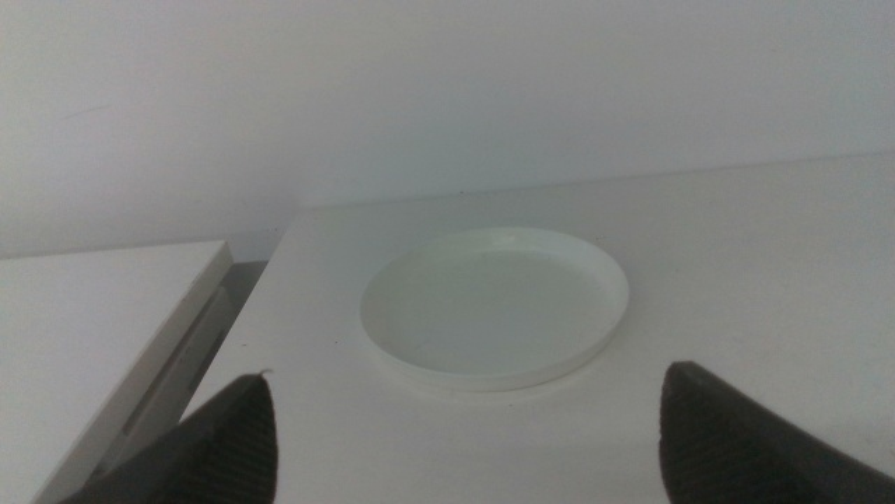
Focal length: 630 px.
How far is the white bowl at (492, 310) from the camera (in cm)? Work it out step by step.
Physical size ≈ 17.9 cm
Edges: (361, 309), (624, 309)
Apparent size = 624 - 361 = 263 px
Distance = focal length · physical size / apparent size = 630 · 17.9 / 263 = 42.9 cm
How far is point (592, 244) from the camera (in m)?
0.514
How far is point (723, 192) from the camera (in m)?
0.564
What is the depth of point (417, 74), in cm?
57.1
